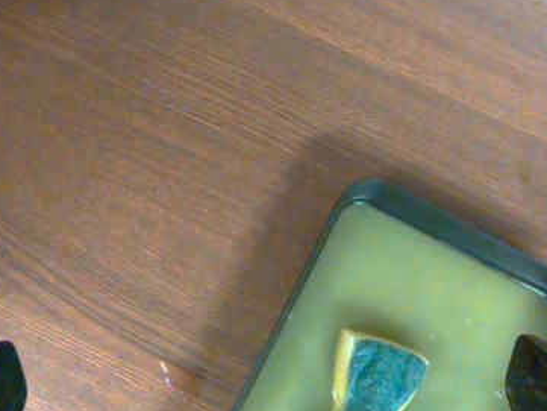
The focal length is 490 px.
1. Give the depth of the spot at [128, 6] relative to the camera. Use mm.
~385 millimeters
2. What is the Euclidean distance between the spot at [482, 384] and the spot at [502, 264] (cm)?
~8.2 centimeters
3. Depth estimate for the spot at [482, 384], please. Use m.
~0.333 meters
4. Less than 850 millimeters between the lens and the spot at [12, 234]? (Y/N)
Y
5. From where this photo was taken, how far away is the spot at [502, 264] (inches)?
~13.5 inches
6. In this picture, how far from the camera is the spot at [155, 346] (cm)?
~33.0 centimeters
